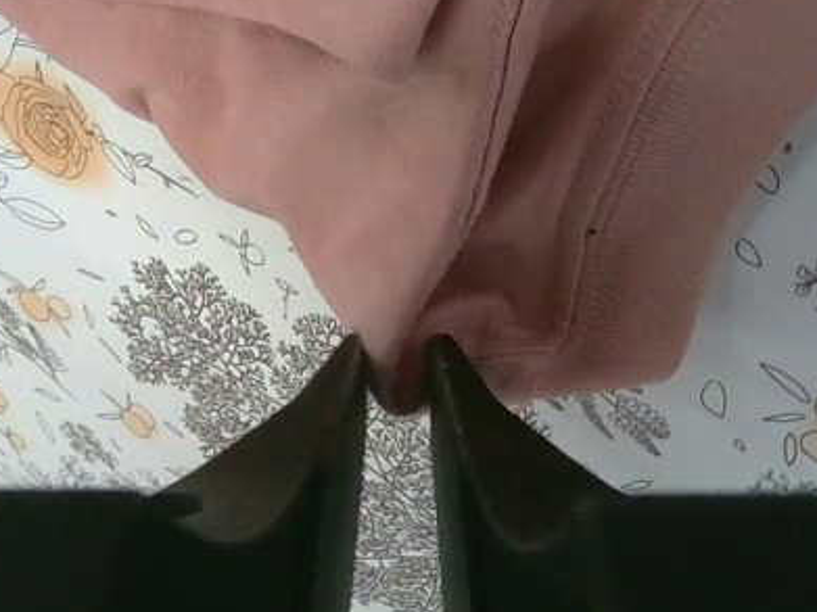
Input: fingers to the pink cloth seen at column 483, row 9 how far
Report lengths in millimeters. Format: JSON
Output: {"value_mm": 63}
